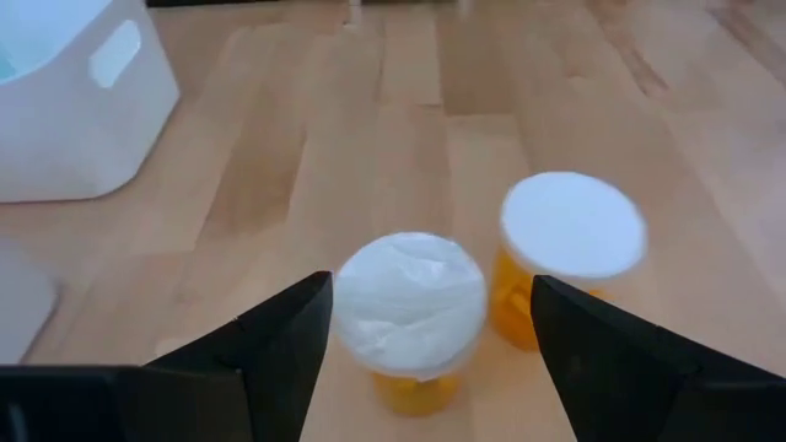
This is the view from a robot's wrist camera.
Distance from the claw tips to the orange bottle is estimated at 9mm.
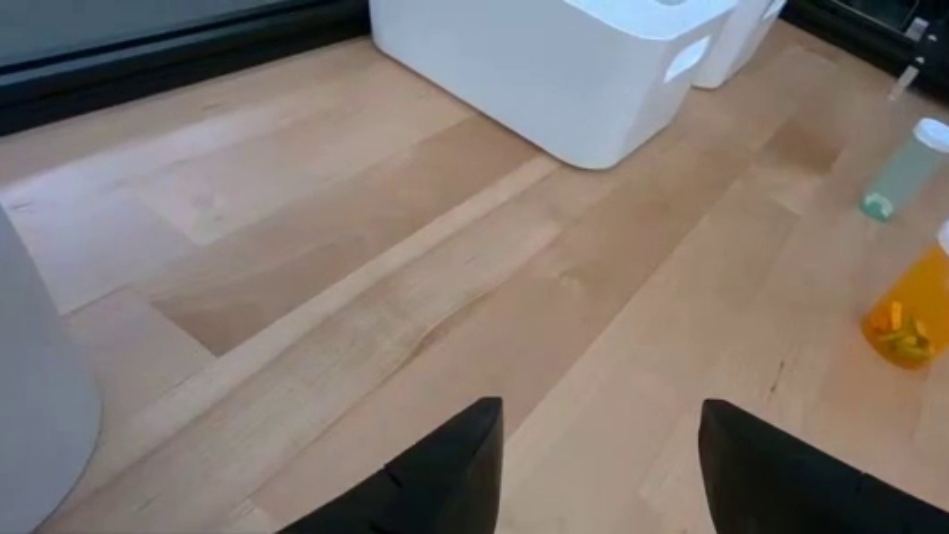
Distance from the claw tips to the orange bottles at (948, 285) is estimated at 228mm.
